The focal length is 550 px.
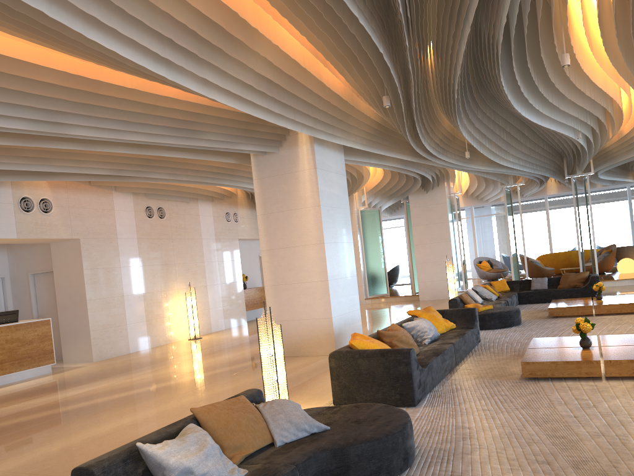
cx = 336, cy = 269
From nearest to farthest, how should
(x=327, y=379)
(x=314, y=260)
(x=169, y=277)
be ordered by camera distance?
(x=327, y=379) < (x=314, y=260) < (x=169, y=277)

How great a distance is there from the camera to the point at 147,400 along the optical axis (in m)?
7.12

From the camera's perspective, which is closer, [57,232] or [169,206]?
[57,232]

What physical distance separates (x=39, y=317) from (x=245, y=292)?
5.89 meters

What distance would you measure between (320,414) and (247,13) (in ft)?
12.5

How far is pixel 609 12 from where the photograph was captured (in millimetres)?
8025

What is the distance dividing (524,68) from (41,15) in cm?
632

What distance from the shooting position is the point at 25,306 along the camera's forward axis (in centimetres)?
1255

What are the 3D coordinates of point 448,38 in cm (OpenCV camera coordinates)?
(123, -254, 602)

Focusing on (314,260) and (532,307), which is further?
(532,307)

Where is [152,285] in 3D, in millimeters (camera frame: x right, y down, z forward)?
(-4422, 378, 13237)

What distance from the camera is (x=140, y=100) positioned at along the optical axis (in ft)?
23.1

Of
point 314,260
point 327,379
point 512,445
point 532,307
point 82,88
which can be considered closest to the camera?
point 512,445

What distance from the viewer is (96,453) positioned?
503 cm

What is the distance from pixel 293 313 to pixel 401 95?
160 inches

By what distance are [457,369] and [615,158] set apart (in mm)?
11133

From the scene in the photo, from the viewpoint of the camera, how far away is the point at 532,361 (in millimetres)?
5973

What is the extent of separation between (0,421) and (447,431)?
5.59 metres

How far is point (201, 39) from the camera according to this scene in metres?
5.45

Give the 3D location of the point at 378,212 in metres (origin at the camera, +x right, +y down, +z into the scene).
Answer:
(1.55, -2.07, 20.01)

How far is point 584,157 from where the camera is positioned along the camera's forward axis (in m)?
15.4

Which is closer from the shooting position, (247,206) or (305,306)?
(305,306)

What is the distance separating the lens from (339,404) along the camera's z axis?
570cm
